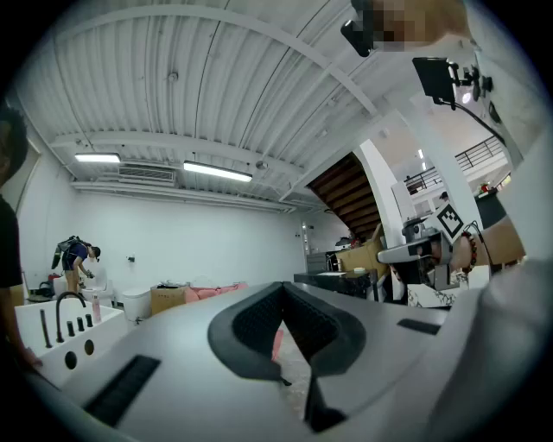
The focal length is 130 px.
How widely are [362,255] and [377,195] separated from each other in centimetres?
82.8

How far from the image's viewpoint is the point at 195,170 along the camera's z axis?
186.8 centimetres

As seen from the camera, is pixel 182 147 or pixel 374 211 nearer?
pixel 182 147

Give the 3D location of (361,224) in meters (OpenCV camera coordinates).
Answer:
(2.226, 0.136, 3.148)

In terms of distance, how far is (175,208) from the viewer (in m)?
2.644

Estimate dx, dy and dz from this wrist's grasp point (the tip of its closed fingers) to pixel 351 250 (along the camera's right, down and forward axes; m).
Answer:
(0.947, 0.366, 1.448)

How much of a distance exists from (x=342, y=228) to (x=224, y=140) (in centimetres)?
517.0

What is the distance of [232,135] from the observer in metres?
1.767

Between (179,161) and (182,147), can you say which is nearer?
(182,147)

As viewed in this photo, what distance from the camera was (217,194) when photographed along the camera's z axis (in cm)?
280.6

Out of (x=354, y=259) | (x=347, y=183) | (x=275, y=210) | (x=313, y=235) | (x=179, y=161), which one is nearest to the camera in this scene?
(x=354, y=259)

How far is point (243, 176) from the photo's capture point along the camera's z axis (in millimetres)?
2209

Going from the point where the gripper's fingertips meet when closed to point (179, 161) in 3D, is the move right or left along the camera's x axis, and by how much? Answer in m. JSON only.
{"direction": "left", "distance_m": 1.907}

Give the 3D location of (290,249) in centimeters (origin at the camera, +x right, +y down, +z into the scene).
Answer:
(36.9, 93.3, 383.9)

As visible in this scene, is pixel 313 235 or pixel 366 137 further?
pixel 313 235

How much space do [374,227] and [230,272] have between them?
3.768m

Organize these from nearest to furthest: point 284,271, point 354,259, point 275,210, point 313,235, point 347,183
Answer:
point 354,259 < point 347,183 < point 284,271 < point 275,210 < point 313,235

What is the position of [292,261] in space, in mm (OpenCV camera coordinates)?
(415, 1253, 3738)

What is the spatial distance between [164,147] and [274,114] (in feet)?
5.553

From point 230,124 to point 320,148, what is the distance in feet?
5.238

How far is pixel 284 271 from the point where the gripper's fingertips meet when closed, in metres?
3.665

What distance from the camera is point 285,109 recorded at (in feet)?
4.783

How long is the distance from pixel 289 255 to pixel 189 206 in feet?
9.909

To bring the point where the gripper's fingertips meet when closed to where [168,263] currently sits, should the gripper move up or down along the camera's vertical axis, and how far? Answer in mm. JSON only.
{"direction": "down", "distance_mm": 900}

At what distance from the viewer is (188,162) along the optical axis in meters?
1.705

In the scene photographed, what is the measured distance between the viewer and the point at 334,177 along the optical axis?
265.5 cm

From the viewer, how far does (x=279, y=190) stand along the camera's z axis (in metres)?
3.222
